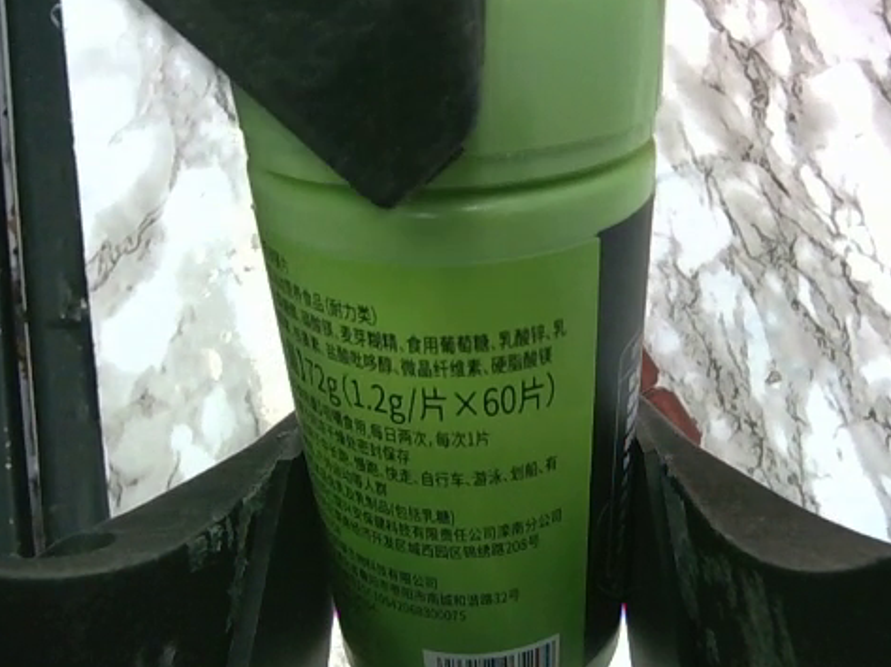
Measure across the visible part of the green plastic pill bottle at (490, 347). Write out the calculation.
True span: about 4.4 cm
Edges: (283, 341), (640, 352)
Span in the image = sqrt((640 - 283)^2 + (352 - 341)^2) = 357 px
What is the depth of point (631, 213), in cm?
8.1
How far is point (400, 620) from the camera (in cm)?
10.1
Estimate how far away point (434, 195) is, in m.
0.071
